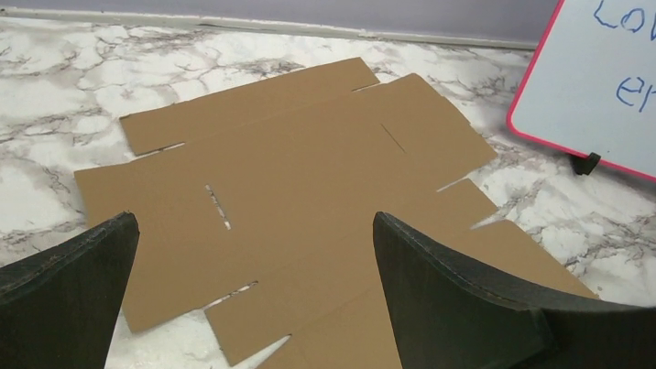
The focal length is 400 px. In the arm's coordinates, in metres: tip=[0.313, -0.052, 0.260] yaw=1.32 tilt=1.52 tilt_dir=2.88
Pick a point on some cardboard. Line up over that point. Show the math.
Cardboard: at (305, 162)
Where the gripper would land: (210, 361)
Error right in the picture: about 0.095 m
Error up in the picture: about 0.225 m
Picture right, in the arm's axes = (cos(yaw), sin(yaw)) = (cos(1.32), sin(1.32)) = (0.248, 0.969)
Picture up, in the arm's axes = (-sin(yaw), cos(yaw)) = (-0.969, 0.248)
Move = error right * picture right + error up * picture up = 0.095 * (0.248, 0.969) + 0.225 * (-0.969, 0.248) = (-0.194, 0.148) m
Target = tip + move = (0.313, -0.052) + (-0.194, 0.148) = (0.119, 0.096) m
Length of the move = sqrt((-0.194)^2 + 0.148^2) = 0.244 m
Already lined up (within 0.02 m)? 0.244 >= 0.02, so no
